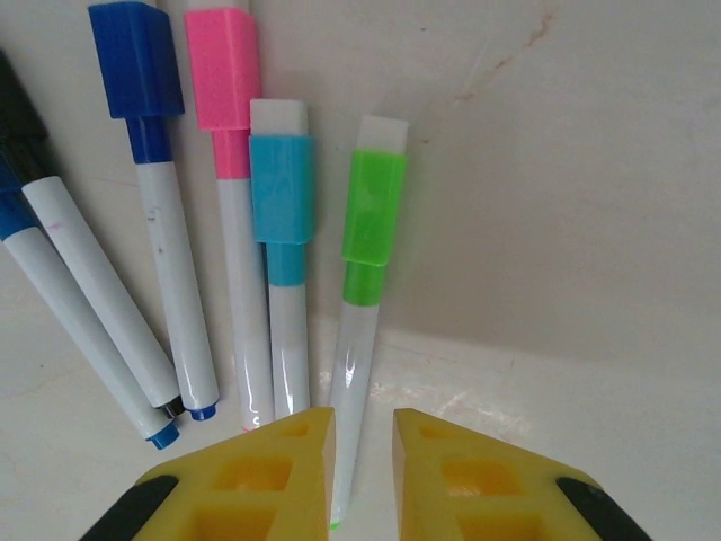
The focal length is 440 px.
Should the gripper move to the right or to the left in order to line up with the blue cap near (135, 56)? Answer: Left
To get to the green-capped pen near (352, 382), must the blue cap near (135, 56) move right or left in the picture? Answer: Right
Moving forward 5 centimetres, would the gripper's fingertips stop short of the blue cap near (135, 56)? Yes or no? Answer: No
